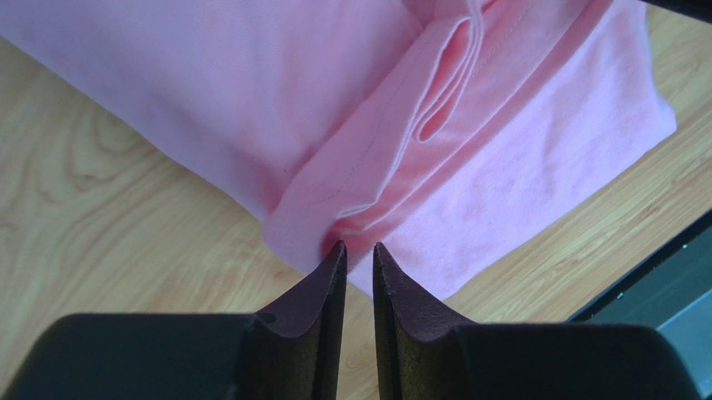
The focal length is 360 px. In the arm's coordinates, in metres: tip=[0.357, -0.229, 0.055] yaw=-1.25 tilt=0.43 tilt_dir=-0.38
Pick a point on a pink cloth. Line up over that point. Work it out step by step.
Pink cloth: pixel (414, 124)
Spot straight below the gripper: (351, 231)
Error right in the image ≈ 0.026 m
Error up in the image ≈ 0.046 m
Image right, in the arm's axes = (cos(yaw), sin(yaw)) = (cos(-1.25), sin(-1.25)) = (0.315, -0.949)
Image up, in the arm's axes = (-sin(yaw), cos(yaw)) = (0.949, 0.315)
Move = error right × image right + error up × image up = 0.026 × (0.315, -0.949) + 0.046 × (0.949, 0.315) = (0.052, -0.010) m
New position = tip + move = (0.357, -0.229) + (0.052, -0.010) = (0.409, -0.239) m
Distance to move = √(0.052² + (-0.010)²) = 0.053 m
Lined up before moving (within 0.02 m)? 0.053 ≥ 0.02, so no
